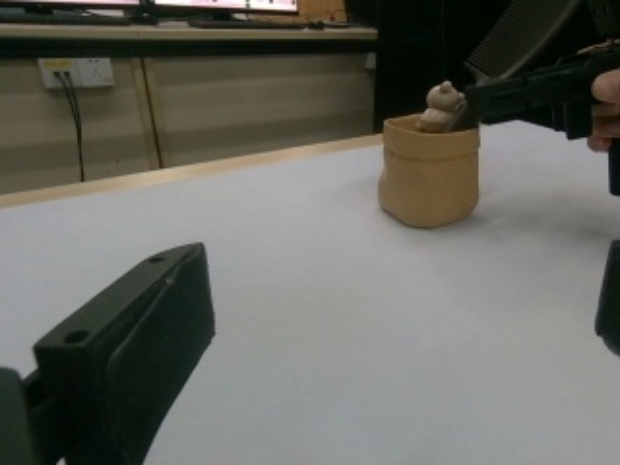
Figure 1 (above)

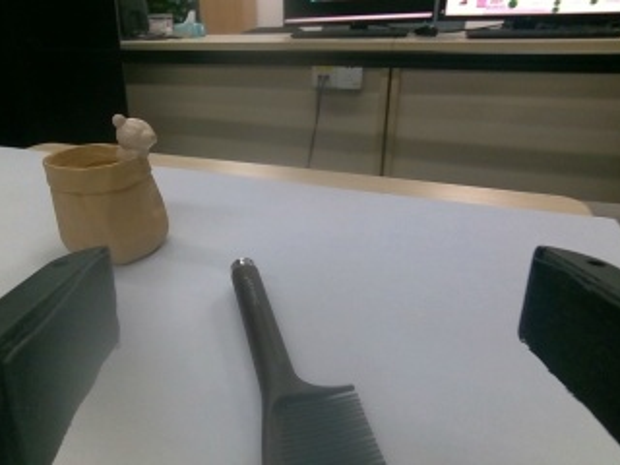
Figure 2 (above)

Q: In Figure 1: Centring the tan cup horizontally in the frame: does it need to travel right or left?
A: left
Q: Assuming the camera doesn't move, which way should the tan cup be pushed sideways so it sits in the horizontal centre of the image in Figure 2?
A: right
